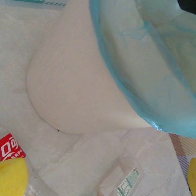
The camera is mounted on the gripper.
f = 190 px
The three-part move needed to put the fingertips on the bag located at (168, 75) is 4.8 centimeters to the right, 2.0 centimeters up and 7.6 centimeters forward.
